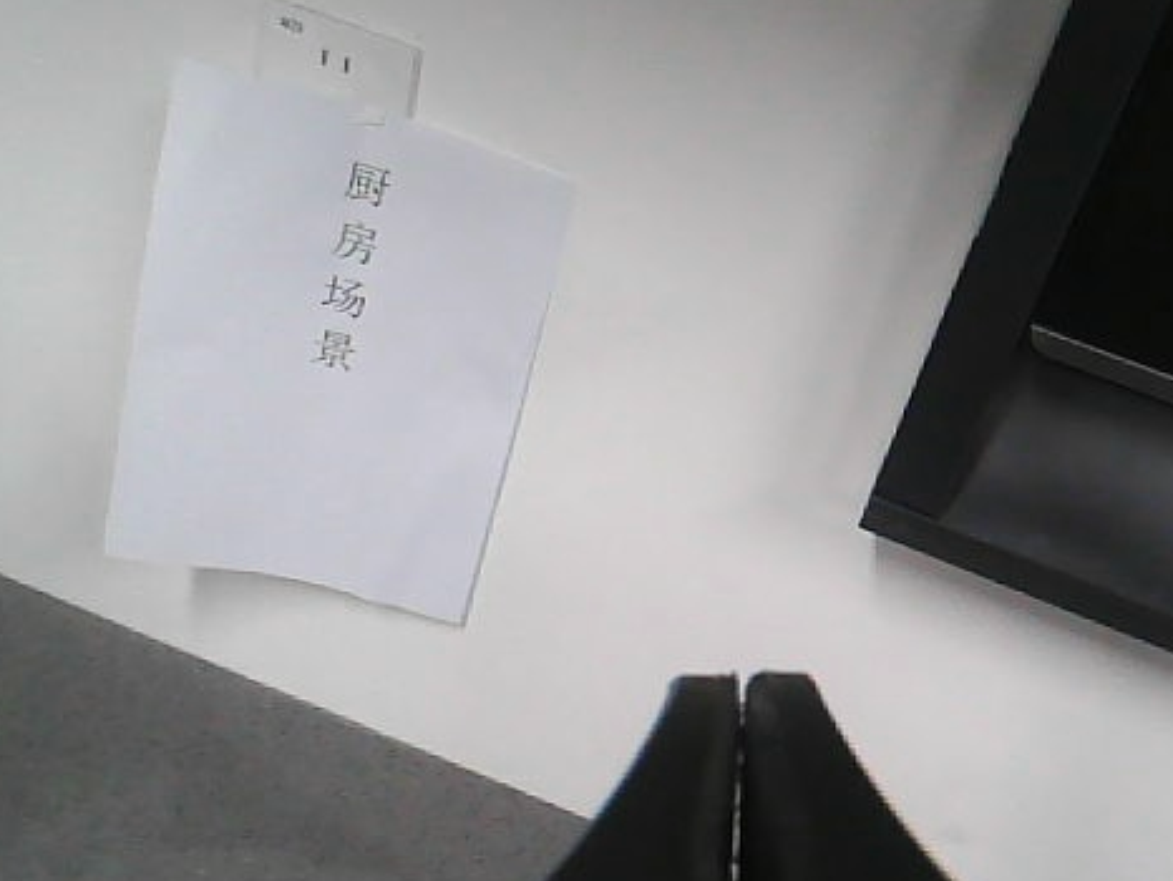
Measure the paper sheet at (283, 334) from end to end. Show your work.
Physical size ≈ 20.7 cm
Endpoints: (140, 306), (525, 382)
Size in pixels = √((525 - 140)² + (382 - 306)²) = 392 px
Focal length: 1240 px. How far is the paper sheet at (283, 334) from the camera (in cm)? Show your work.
Distance = focal length · physical size / size in pixels = 1240 · 20.7 / 392 = 65.5 cm
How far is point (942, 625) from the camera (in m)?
0.699
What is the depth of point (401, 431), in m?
0.728
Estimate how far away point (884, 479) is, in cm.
58.9
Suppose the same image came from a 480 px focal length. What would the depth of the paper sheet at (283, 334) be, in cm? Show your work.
Distance = focal length · physical size / size in pixels = 480 · 20.7 / 392 = 25.3 cm
